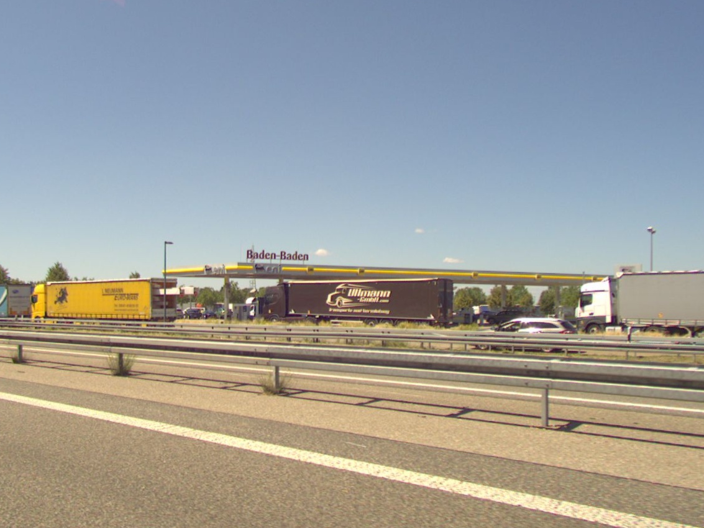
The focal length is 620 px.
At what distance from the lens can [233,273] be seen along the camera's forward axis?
56756 mm

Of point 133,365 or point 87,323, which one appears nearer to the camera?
point 133,365

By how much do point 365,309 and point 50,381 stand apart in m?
38.6

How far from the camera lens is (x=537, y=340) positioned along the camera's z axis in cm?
2748

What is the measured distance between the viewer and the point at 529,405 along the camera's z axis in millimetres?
9178

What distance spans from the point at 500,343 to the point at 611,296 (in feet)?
62.8

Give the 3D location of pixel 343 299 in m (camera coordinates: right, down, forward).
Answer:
(-0.73, 2.74, 49.76)

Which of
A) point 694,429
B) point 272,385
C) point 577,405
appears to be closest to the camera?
point 694,429

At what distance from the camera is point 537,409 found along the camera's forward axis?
874 cm

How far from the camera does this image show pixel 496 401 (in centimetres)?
949

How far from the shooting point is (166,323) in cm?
4420

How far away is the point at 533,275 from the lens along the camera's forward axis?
240ft

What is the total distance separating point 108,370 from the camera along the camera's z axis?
12.7 m

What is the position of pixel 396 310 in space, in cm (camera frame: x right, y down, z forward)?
(312, 340, 4722)

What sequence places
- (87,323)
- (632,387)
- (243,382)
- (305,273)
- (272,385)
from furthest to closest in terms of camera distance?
(305,273) → (87,323) → (243,382) → (272,385) → (632,387)

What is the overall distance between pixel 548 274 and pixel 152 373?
66780 mm

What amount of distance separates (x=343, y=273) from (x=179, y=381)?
50.8 metres

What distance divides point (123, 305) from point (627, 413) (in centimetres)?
4121

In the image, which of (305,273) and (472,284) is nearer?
(305,273)

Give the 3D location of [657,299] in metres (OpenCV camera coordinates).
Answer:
(17.75, 2.10, 40.15)

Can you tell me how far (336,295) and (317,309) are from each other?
6.42 ft

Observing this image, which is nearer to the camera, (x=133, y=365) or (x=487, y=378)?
(x=487, y=378)

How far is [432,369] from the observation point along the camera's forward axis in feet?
25.8
